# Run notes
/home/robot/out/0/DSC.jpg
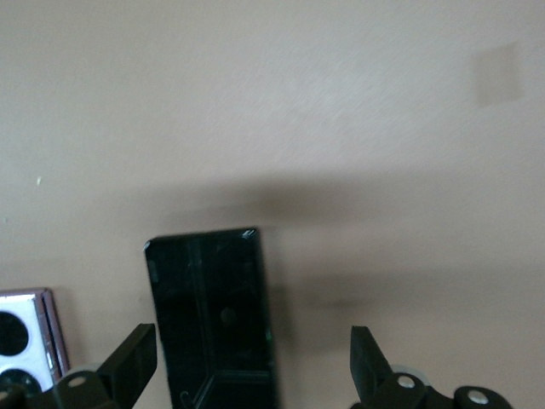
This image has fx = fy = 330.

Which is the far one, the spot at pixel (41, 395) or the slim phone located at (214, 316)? The slim phone located at (214, 316)
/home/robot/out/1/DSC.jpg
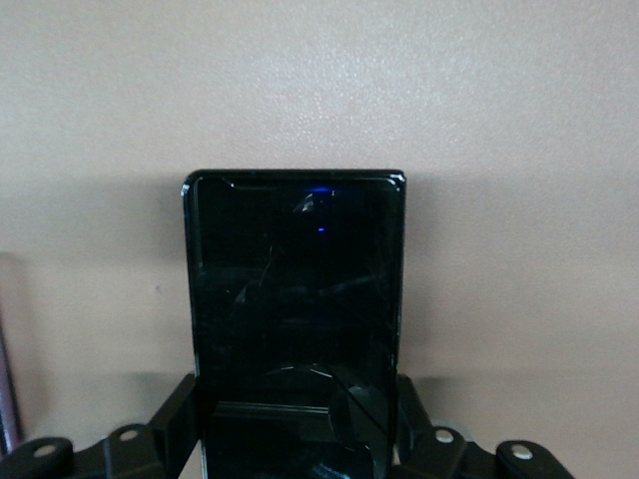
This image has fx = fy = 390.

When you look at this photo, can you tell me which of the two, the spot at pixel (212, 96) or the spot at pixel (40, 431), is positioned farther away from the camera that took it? The spot at pixel (40, 431)
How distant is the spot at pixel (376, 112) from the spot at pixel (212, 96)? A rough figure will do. 2 inches
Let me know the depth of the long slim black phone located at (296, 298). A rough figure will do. 5 inches
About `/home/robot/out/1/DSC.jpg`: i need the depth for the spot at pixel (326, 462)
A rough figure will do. 5 inches
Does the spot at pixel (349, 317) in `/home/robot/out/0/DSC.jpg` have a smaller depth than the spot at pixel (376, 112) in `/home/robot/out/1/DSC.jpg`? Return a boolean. False
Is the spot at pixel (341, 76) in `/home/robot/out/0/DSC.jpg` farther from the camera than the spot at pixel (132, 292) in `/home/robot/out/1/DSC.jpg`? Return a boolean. True
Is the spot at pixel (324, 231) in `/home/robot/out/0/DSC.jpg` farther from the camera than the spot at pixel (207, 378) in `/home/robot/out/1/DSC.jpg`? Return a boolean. True
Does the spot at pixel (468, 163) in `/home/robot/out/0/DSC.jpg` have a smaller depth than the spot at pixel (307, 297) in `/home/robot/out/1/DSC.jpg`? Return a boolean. False
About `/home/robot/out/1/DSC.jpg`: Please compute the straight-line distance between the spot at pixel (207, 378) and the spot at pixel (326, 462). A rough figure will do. 2 inches
